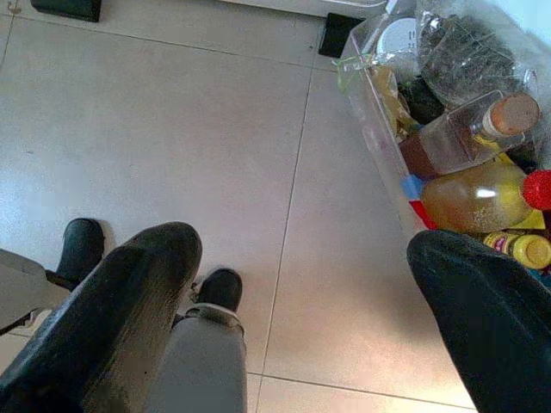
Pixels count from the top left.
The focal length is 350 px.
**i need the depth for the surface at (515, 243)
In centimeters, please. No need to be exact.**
29 centimeters

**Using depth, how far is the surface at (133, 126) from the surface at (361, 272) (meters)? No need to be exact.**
0.49 meters

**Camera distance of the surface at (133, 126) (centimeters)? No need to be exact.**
64 centimeters

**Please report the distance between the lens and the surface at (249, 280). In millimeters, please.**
631 millimeters

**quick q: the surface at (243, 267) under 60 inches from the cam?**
yep

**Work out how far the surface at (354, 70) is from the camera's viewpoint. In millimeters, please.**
509 millimeters

